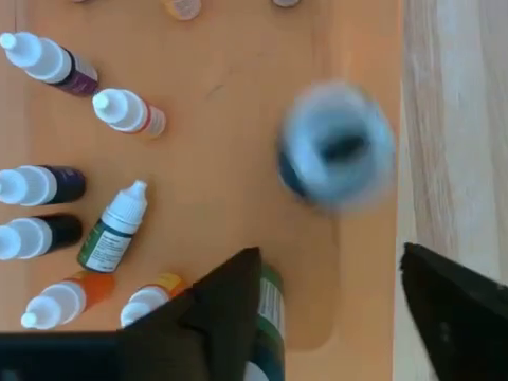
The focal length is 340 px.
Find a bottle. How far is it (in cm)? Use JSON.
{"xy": [48, 62], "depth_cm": 14.0}
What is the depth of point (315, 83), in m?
0.184
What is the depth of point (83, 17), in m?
0.177
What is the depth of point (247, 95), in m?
0.183
